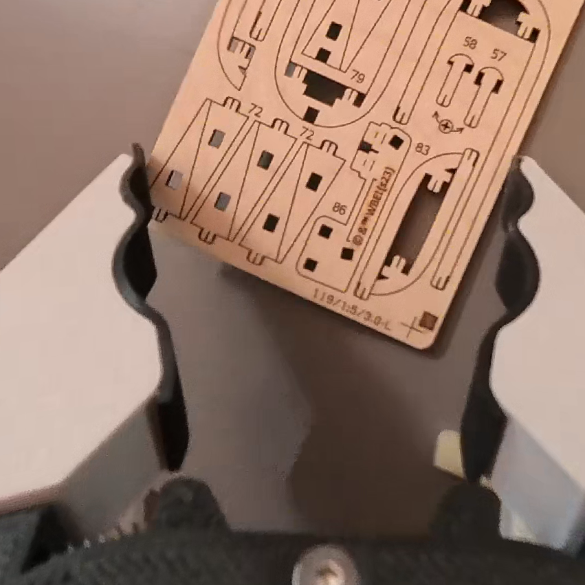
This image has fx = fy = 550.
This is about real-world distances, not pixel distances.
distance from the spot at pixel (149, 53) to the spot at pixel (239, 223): 7.3 centimeters
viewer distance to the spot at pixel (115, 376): 7.8 centimeters
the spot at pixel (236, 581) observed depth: 5.6 centimeters
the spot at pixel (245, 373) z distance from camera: 17.4 centimeters
